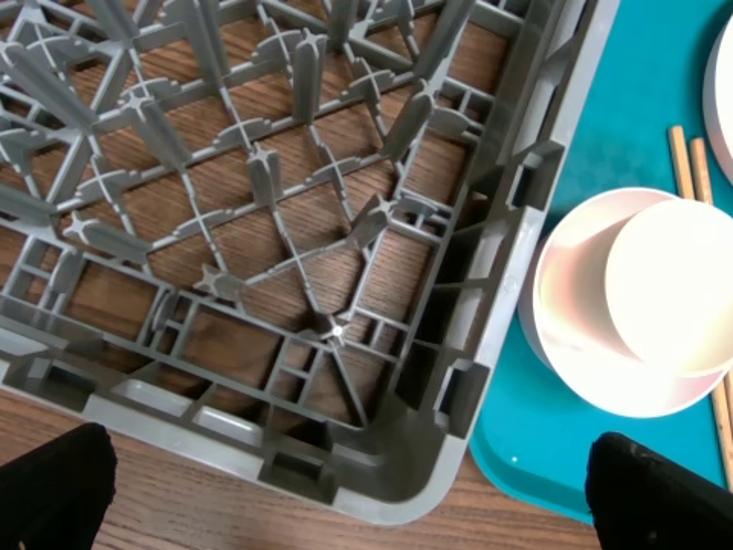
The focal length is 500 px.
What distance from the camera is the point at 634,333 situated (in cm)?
21.6

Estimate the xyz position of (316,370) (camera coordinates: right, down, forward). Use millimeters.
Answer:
(-27, 52, 272)

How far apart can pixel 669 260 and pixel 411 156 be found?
13.8cm

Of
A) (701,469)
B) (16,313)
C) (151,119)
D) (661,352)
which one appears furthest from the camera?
(701,469)

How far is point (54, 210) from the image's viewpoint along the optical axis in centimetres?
24.5

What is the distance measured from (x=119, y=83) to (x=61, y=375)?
0.541ft

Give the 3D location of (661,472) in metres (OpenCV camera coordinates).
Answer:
(0.045, 0.030, 0.077)

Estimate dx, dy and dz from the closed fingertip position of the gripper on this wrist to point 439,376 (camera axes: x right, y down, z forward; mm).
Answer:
(34, 9, 117)

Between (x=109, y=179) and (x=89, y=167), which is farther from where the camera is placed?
(x=89, y=167)

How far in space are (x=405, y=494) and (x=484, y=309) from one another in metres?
0.08

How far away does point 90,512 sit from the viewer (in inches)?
3.39

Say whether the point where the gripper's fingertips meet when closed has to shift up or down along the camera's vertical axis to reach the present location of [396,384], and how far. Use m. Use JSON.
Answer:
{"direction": "down", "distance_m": 0.025}

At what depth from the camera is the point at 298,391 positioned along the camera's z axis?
0.898 feet

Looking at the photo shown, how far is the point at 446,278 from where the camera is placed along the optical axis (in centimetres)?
27.4

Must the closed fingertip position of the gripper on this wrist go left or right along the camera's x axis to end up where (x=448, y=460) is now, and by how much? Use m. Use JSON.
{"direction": "right", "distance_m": 0.034}

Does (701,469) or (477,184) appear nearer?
(477,184)

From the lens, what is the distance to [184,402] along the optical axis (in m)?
0.20

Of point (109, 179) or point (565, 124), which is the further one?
point (109, 179)

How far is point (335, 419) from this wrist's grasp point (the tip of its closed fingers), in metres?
0.18

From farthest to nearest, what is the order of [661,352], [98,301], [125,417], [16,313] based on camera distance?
[98,301] > [16,313] > [661,352] > [125,417]

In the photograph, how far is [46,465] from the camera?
0.07 metres

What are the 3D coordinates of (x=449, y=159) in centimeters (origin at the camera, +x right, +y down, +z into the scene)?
(5.0, -6.9, 29.8)

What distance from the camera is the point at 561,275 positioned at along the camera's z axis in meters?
0.25

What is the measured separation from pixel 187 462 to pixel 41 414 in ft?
0.27

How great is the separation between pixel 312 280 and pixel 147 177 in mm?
105

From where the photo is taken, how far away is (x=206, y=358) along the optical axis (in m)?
0.27

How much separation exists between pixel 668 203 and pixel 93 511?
23.6 centimetres
